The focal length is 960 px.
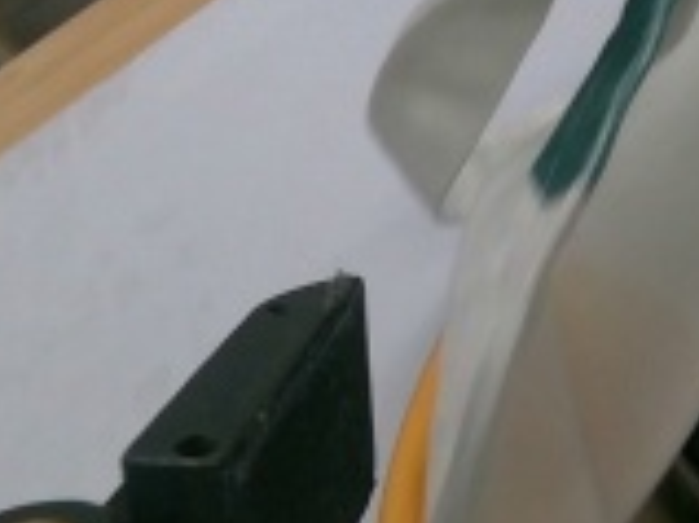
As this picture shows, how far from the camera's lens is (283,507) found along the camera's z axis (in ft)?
0.259

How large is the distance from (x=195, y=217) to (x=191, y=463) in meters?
0.272

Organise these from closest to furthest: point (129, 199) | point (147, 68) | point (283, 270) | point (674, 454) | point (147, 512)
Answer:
point (147, 512)
point (674, 454)
point (283, 270)
point (129, 199)
point (147, 68)

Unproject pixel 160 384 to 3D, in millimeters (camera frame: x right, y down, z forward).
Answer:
(-54, 37, 301)

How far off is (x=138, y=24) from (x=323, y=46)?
13.0 cm

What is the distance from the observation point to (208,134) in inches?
14.25

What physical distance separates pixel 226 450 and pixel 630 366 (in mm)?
105

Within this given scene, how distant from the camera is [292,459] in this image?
0.081m

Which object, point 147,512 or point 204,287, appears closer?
point 147,512

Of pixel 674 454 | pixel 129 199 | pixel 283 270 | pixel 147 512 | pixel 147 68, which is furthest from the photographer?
pixel 147 68

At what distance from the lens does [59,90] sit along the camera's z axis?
45.5cm

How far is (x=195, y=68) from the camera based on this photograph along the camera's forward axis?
0.390 meters

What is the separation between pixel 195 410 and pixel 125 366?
23.9 centimetres

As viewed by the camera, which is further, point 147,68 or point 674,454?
point 147,68

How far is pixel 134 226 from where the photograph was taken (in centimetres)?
34.9

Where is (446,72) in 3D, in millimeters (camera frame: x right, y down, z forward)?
(20, -38, 193)

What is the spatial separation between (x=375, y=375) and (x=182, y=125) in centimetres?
14.7

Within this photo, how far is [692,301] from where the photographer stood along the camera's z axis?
0.523 feet

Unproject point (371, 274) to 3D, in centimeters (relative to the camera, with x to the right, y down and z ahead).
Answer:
(0.8, 0.4, 29.0)

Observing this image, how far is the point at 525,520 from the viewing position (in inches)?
5.69

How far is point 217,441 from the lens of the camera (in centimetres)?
7.4

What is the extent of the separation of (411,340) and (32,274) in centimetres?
15.1
